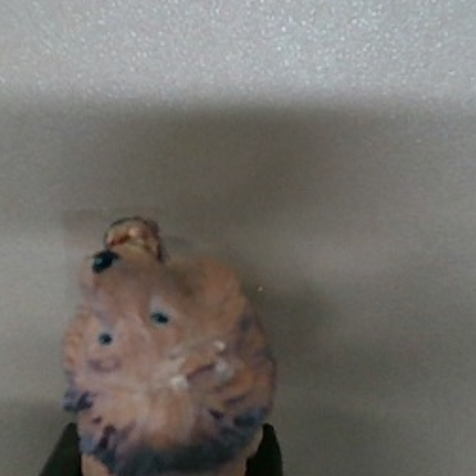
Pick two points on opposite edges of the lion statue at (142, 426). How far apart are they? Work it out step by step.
True size ≈ 2.9 cm
Edge pixels: (76, 426), (263, 426)
Size in the image = 263 - 76 = 187 px
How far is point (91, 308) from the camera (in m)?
0.109
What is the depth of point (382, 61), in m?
0.160
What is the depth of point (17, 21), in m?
0.163
